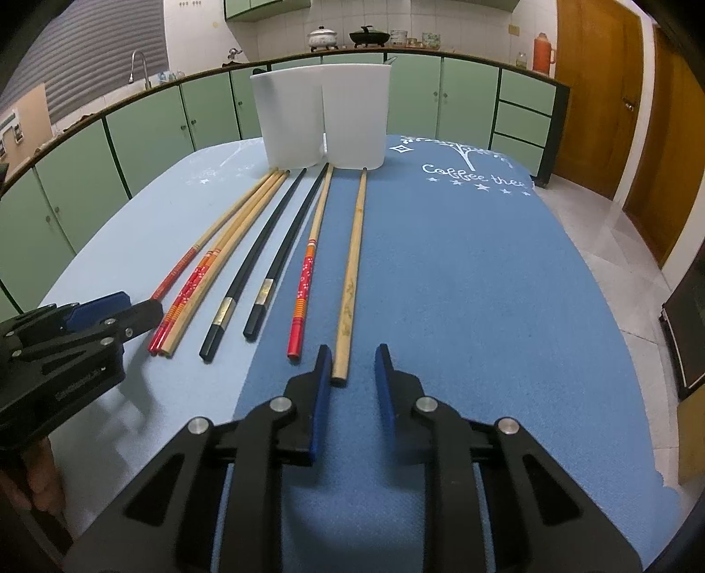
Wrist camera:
The photo places the spot at (556, 405) at a depth of 10.0 cm.
Straight-line distance, the mat at (485, 265) to the spot at (365, 254): 8.4 cm.
Measured from the camera, the mat at (485, 265) sits behind the spot at (504, 370) by 5.3 cm.
Taking depth into account, the plain bamboo chopstick at (353, 265) and the spot at (556, 405) are 14.5 cm apart.
Between the plain bamboo chopstick at (353, 265) and the spot at (553, 122), the more distant from the lens is the spot at (553, 122).
